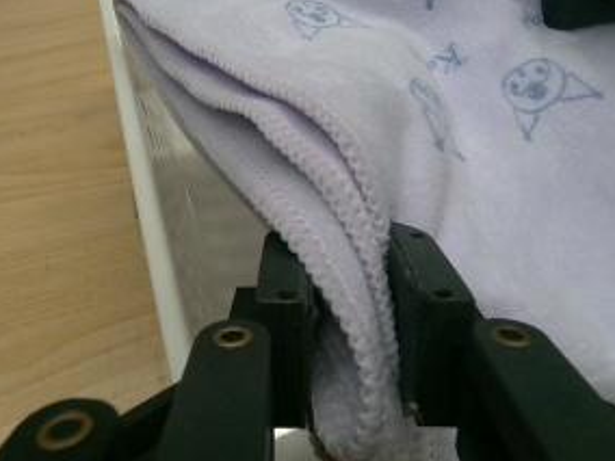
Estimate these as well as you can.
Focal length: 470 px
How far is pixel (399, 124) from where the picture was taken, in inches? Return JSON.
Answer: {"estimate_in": 4.4}
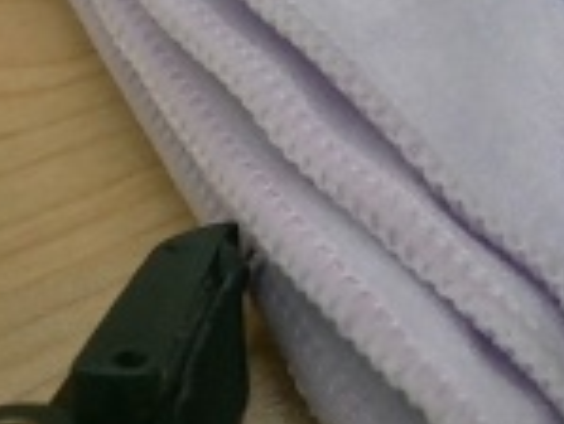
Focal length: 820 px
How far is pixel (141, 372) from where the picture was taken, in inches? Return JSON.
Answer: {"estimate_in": 2.6}
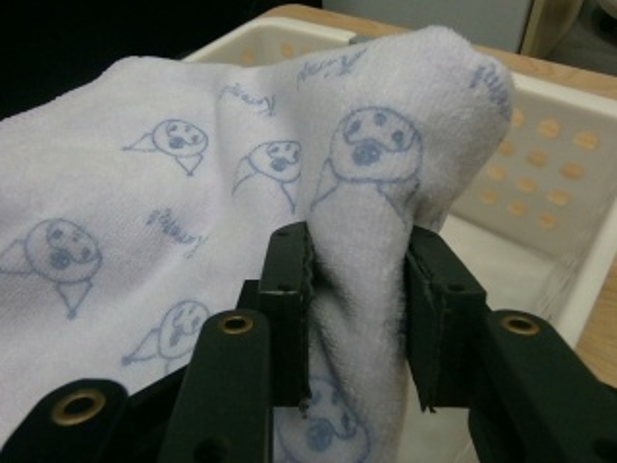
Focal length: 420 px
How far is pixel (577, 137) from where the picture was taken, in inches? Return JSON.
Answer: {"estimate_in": 6.6}
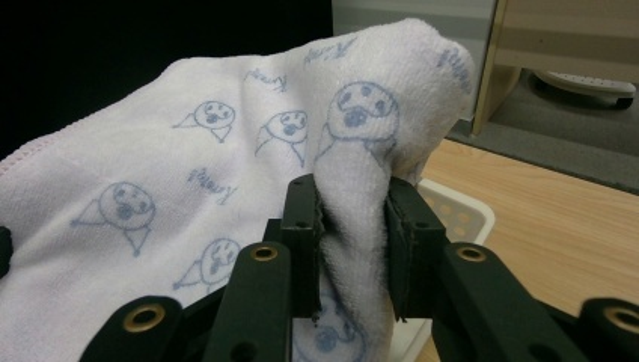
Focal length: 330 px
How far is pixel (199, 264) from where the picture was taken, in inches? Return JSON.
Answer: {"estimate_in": 3.7}
